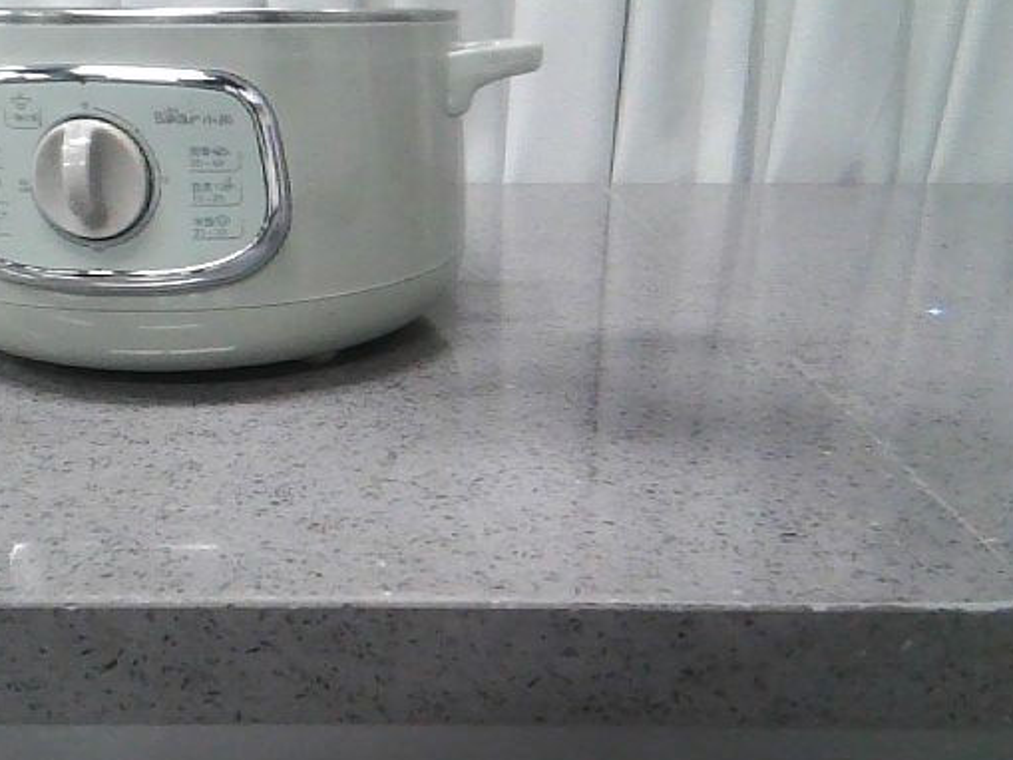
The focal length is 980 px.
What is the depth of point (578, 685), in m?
0.259
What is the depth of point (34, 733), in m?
0.290
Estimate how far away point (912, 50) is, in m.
0.826
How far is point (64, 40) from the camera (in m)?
0.321
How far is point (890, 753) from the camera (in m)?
0.294
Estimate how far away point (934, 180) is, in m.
0.831
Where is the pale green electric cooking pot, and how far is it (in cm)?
(140, 190), 32.5 cm
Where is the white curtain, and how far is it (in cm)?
(631, 80), 80.2 cm
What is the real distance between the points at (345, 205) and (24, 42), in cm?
11.9
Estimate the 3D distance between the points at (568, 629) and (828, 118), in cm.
70.9
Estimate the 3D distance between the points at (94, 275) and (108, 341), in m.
0.027
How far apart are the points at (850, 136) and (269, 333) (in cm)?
65.4
